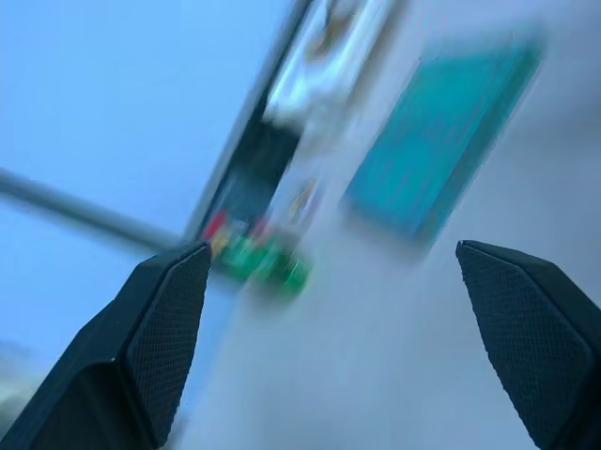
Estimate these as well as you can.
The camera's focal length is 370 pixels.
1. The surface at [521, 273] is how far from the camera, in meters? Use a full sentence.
From the lens, the surface at [521, 273] is about 0.077 m away.
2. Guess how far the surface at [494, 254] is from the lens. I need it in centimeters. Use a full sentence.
The surface at [494, 254] has a depth from the camera of 8.8 cm.
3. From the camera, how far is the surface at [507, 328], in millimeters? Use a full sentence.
From where the picture was taken, the surface at [507, 328] is about 82 mm away.
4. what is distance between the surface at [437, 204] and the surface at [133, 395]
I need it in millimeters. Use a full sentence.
The vector from the surface at [437, 204] to the surface at [133, 395] has a length of 333 mm.
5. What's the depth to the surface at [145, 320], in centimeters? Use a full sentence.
The range from the camera to the surface at [145, 320] is 6.5 cm.
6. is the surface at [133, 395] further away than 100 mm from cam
no
